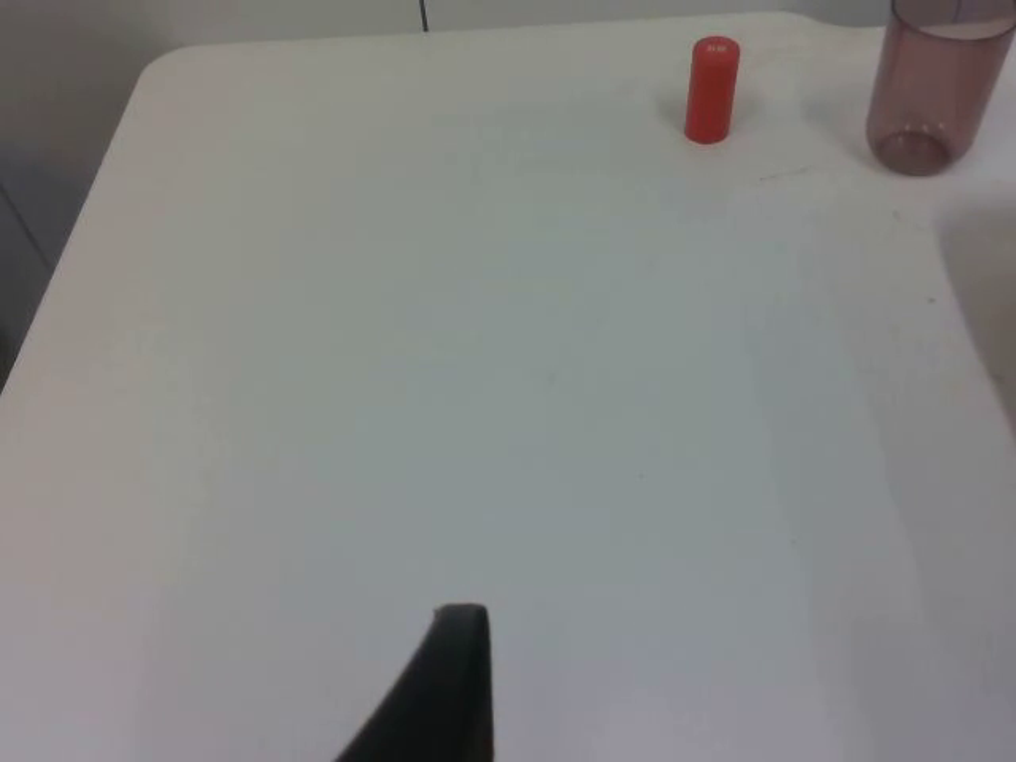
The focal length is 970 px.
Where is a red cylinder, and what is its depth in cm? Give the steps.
Location: (718, 54)
Edges: (706, 143), (718, 36)
Apparent size = sqrt((718 - 706)**2 + (143 - 36)**2) = 108 px
Physical size ~ 6.7 cm
Distance from the camera = focal length * physical size / apparent size = 970 * 6.7 / 108 = 60.2 cm
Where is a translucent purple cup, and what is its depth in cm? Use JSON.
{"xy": [946, 46], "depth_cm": 53.0}
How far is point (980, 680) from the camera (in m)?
0.397
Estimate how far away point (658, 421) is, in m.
0.492
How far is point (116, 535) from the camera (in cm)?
46.4
